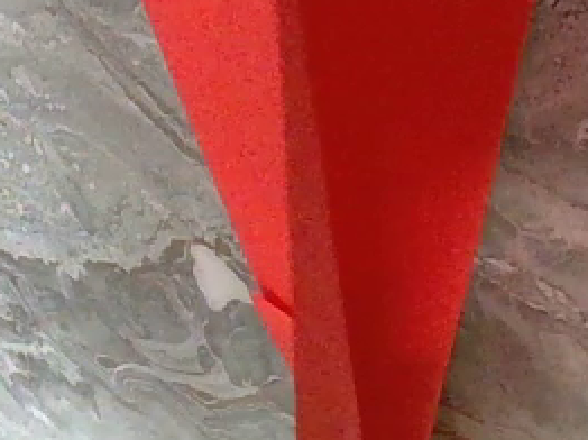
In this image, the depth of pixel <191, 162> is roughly 18.9 centimeters.
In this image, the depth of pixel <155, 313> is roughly 23.9 centimeters.
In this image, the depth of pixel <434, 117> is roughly 11.9 centimeters.
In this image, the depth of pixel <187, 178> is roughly 19.3 centimeters.
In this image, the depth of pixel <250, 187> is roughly 17.0 centimeters.
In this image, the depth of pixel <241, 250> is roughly 19.2 centimeters.
